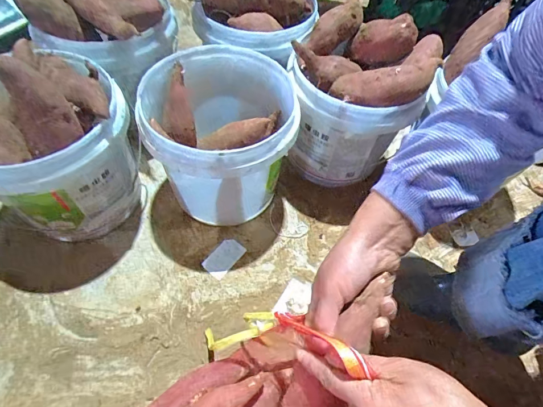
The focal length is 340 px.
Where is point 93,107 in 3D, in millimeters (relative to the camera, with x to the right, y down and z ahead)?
(-204, -110, 392)

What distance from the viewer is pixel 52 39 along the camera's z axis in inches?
18.85

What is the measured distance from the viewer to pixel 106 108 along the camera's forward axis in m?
0.400

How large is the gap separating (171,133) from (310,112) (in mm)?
202

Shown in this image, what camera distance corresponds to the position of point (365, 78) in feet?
1.476

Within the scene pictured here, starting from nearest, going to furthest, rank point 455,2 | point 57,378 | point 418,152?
point 418,152 < point 57,378 < point 455,2

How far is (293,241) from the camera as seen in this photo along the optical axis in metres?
0.548

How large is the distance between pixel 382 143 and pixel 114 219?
42.7 cm

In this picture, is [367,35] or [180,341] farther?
[367,35]

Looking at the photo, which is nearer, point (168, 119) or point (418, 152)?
point (418, 152)

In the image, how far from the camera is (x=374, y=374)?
264 millimetres

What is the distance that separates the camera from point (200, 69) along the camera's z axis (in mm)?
510

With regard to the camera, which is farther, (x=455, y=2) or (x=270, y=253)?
(x=455, y=2)

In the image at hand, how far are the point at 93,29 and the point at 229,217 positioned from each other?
0.330 metres

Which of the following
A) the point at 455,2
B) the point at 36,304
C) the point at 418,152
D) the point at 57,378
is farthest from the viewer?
the point at 455,2

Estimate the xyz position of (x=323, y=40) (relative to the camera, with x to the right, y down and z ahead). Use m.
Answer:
(0.075, -0.239, 0.501)

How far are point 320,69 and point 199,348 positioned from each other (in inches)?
16.64

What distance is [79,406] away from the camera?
1.347 feet

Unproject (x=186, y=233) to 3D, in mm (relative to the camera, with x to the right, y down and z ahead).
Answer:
(-135, 48, 547)

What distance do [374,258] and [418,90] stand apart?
0.837 ft

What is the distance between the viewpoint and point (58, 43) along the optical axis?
47.6cm

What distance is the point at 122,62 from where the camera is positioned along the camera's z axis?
0.505 meters

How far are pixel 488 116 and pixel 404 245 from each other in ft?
0.422
